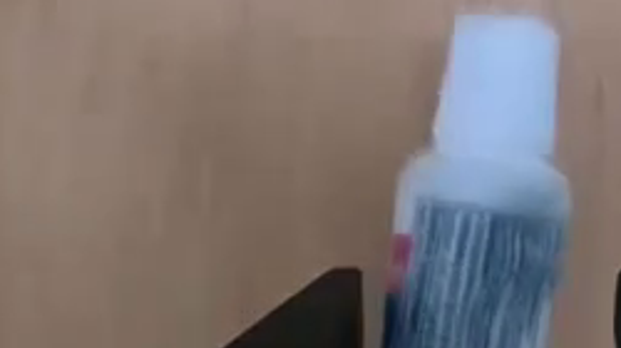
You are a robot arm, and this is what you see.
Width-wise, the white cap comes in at 17 mm.
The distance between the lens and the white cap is 119 mm.
